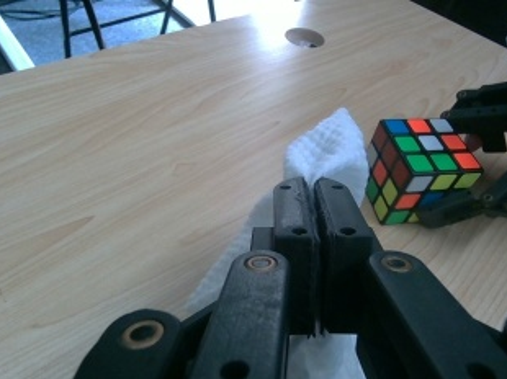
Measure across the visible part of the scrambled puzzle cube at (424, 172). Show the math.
Physical size ~ 6.2 cm
Endpoints: (424, 120), (424, 205)
Apparent size = 205 - 120 = 85 px
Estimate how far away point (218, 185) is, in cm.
27.1
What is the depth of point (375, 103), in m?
0.366
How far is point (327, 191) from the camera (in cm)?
9.7
